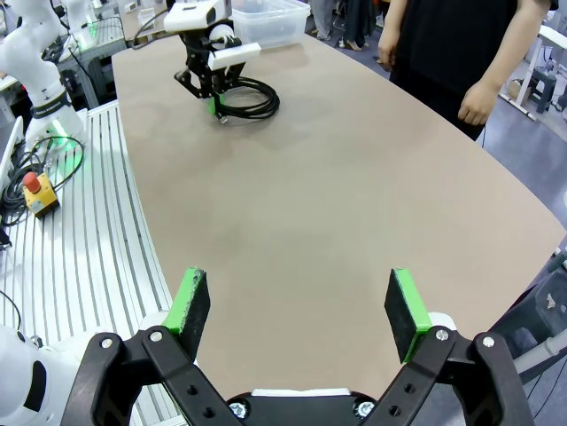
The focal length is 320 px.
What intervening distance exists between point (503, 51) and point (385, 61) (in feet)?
1.530

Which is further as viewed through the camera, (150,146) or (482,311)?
(150,146)

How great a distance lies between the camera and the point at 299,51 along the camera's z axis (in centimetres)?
79.9

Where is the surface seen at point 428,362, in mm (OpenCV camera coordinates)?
(41, 41, 80)

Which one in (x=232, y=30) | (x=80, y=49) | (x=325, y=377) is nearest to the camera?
(x=325, y=377)

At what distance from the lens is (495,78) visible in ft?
2.082

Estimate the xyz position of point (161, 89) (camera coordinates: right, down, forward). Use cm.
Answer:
(-29.3, -31.2, 67.7)

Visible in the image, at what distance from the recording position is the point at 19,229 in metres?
0.599

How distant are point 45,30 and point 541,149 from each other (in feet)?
10.425

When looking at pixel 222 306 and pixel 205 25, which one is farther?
pixel 205 25

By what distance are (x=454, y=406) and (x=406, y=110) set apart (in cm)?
103.3

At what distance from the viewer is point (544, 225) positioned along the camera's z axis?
0.415m

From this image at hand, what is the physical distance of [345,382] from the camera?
0.966ft

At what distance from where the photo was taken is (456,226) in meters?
0.417

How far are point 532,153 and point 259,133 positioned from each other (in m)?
2.531

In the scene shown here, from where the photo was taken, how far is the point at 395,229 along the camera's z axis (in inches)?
16.33

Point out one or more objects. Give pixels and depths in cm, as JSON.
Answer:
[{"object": "coil", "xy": [252, 98], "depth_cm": 62.5}, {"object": "red emergency button", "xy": [36, 189], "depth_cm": 58.4}]

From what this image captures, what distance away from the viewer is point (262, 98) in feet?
2.048
